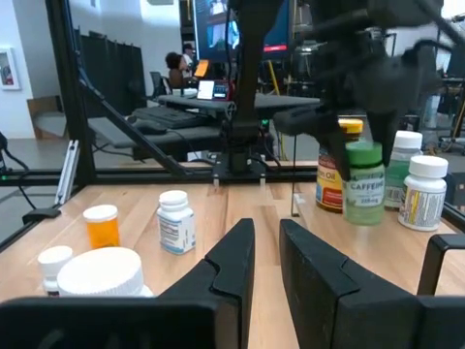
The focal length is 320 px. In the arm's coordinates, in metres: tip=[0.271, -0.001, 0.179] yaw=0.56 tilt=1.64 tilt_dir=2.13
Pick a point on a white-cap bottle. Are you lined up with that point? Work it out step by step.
White-cap bottle: at (55, 256)
Going straight down, the gripper lands: below the picture
Offset right in the picture ~ -0.204 m
Offset up in the picture ~ 0.194 m
Picture right, in the arm's axes = (cos(yaw), sin(yaw)) = (cos(0.56), sin(0.56)) = (0.847, 0.531)
Picture up, in the arm's axes = (-sin(yaw), cos(yaw)) = (-0.531, 0.847)
Move = offset right * picture right + offset up * picture up = -0.204 * (0.847, 0.531) + 0.194 * (-0.531, 0.847) = (-0.276, 0.056) m
Goal = tip + move = (0.271, -0.001) + (-0.276, 0.056) = (-0.005, 0.055) m
Length of the move = sqrt((-0.276)**2 + 0.056**2) = 0.282 m
Lined up (within 0.02 m)? 0.282 >= 0.02, so no
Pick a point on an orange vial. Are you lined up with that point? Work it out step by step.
Orange vial: at (99, 214)
Going straight down, the gripper lands: below the picture
Offset right in the picture ~ -0.204 m
Offset up in the picture ~ 0.302 m
Picture right, in the arm's axes = (cos(yaw), sin(yaw)) = (cos(0.56), sin(0.56)) = (0.847, 0.531)
Picture up, in the arm's axes = (-sin(yaw), cos(yaw)) = (-0.531, 0.847)
Move = offset right * picture right + offset up * picture up = -0.204 * (0.847, 0.531) + 0.302 * (-0.531, 0.847) = (-0.333, 0.147) m
Goal = tip + move = (0.271, -0.001) + (-0.333, 0.147) = (-0.062, 0.146) m
Length of the move = sqrt((-0.333)**2 + 0.147**2) = 0.364 m
Lined up (within 0.02 m)? 0.364 >= 0.02, so no
